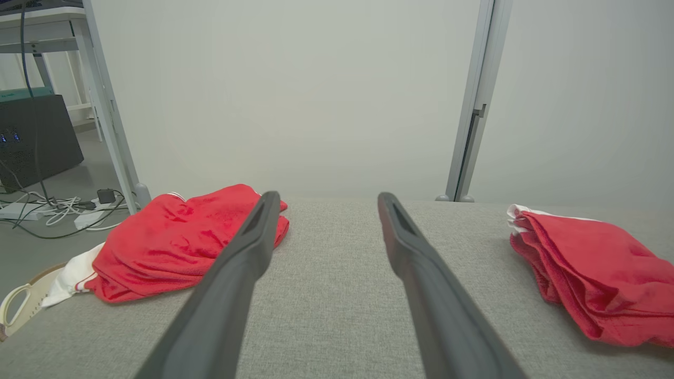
<question>What depth does the camera see the metal frame leg seen at x=108, y=105 at, in centimeters?</question>
<answer>72.0 cm</answer>
<question>Could you work out the distance between the metal frame leg seen at x=108, y=105 and the power strip seen at x=88, y=220, in centimeters?</question>
<answer>65.2 cm</answer>
<question>depth from camera for the power strip seen at x=88, y=220
(Unit: centimeters)</question>
<answer>106.3 cm</answer>
<question>So how far away from us is the spot at pixel x=525, y=290 in this picture, in centimeters?</question>
<answer>26.1 cm</answer>
<question>Where along the depth axis is the spot at pixel x=181, y=290, counting from the camera, in centimeters?</question>
<answer>27.2 cm</answer>
